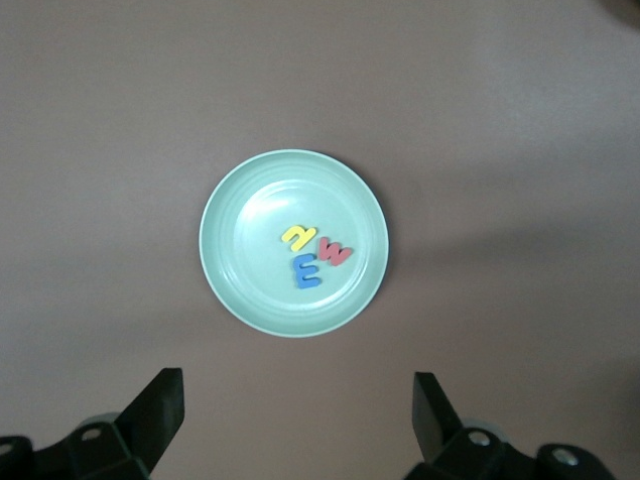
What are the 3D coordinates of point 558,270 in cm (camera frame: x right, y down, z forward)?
(26.0, 3.4, 41.9)

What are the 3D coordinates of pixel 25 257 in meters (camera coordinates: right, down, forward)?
(-0.350, 0.021, 0.464)

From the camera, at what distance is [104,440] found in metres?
0.101

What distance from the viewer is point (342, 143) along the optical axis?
16.42 inches

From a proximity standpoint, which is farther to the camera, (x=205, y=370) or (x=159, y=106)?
(x=205, y=370)

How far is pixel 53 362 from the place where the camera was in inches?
18.99

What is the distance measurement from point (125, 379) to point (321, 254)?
292 mm

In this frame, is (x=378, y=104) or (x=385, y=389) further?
(x=385, y=389)

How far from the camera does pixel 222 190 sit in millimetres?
413

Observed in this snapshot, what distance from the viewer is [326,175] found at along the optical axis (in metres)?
0.413

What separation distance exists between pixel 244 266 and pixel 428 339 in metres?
0.225

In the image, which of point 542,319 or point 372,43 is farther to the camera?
point 542,319

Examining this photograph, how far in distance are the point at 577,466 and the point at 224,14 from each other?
0.457 metres

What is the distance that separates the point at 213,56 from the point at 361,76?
0.158m

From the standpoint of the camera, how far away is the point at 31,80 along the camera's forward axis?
16.99 inches

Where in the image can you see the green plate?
[230,199]

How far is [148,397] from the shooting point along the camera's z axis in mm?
125

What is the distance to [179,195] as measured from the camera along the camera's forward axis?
43.8cm
